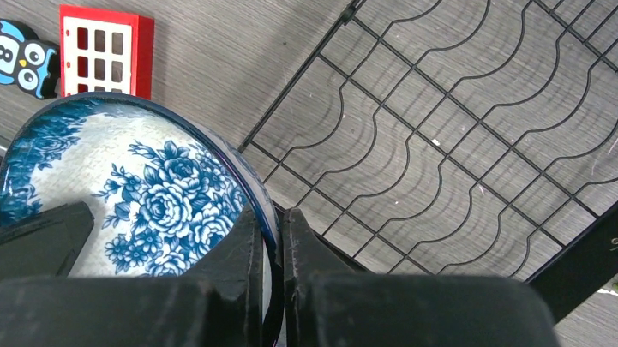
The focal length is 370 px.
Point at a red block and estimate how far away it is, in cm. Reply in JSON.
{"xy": [106, 37], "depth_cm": 28.8}
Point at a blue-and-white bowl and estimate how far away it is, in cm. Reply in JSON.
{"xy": [106, 152], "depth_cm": 15.5}
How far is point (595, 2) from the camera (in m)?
0.27
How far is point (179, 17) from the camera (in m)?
0.31
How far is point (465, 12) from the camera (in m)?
0.28
